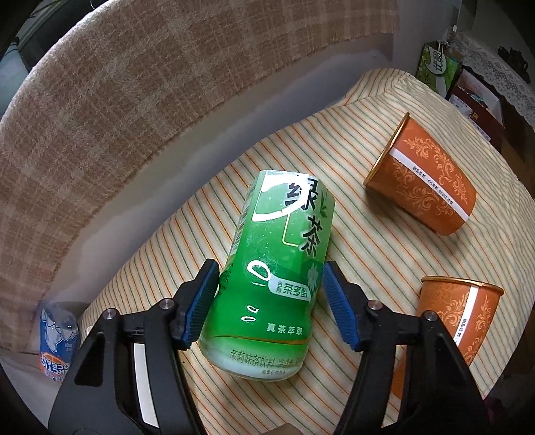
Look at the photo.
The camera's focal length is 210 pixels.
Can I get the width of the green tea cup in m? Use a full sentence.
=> The green tea cup is approximately 0.054 m in width.
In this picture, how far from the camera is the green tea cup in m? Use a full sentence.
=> From the lens, the green tea cup is about 0.098 m away.
